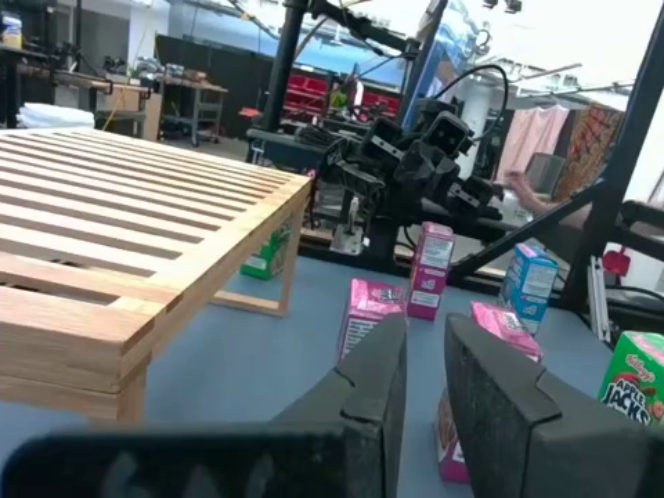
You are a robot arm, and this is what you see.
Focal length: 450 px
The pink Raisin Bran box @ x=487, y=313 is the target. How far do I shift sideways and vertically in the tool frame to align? You'd move 6.9 cm right and 10.9 cm down.
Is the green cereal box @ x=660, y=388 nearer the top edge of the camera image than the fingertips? No.
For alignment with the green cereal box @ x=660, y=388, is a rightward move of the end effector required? Yes
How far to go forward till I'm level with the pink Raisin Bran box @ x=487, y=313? Estimated 21.9 cm.
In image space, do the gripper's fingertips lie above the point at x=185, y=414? Yes.
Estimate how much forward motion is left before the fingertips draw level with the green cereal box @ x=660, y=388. Around 18.6 cm to go.
